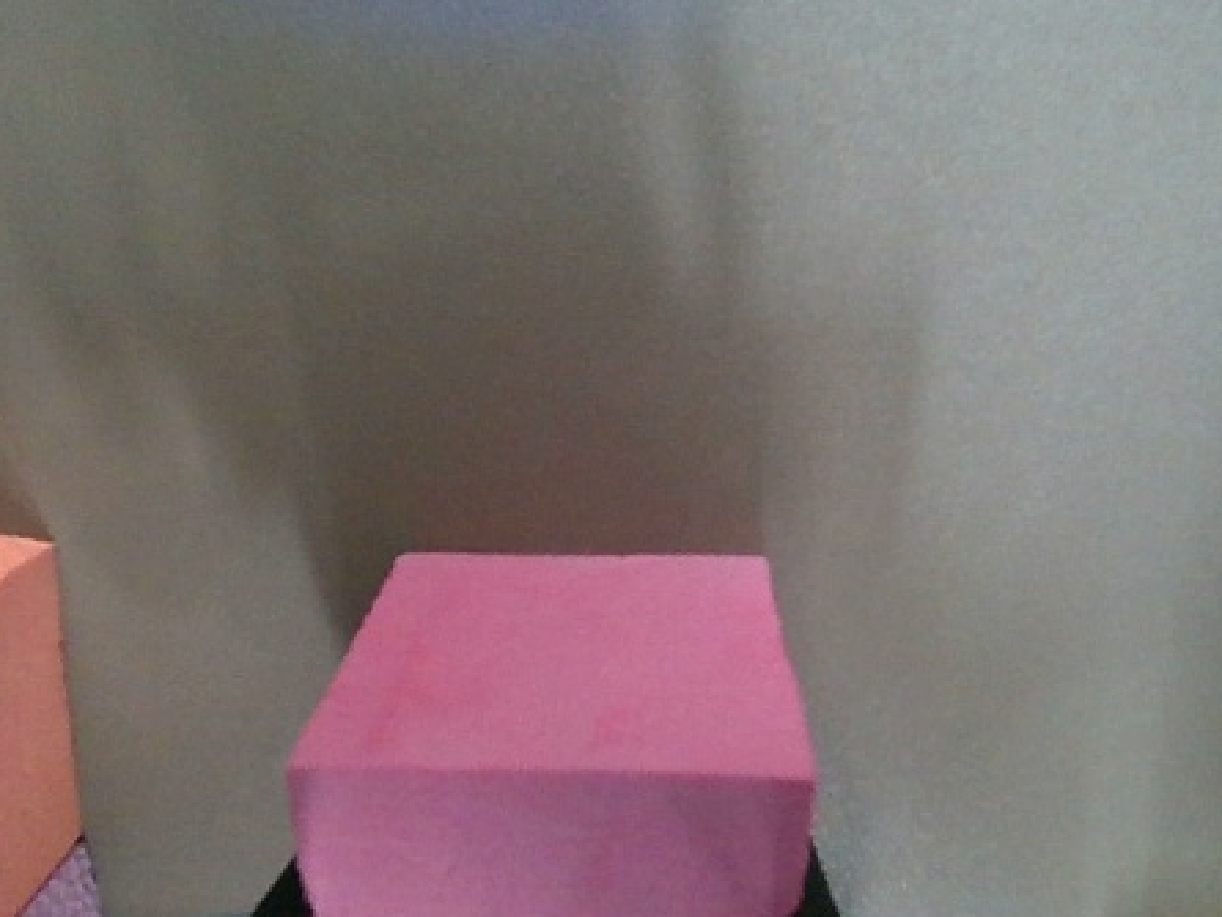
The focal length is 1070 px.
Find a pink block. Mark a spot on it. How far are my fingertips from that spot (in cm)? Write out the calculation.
Where the fingertips would meet: at (565, 900), depth ~ 16.4 cm
Pink block: at (553, 761), depth ~ 11.3 cm
Ahead = object depth - fingertip depth = 11.3 - 16.4 = -5.1 cm
Right of the fingertips ~ 0.2 cm
Down from the fingertips ~ -3.4 cm
Distance = sqrt(ahead**2 + right**2 + down**2) = sqrt((-5.1)**2 + 0.2**2 + (-3.4)**2) = 6.1 cm
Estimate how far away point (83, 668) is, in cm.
18.5
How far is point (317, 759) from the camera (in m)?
0.11
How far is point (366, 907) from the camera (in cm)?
11.8
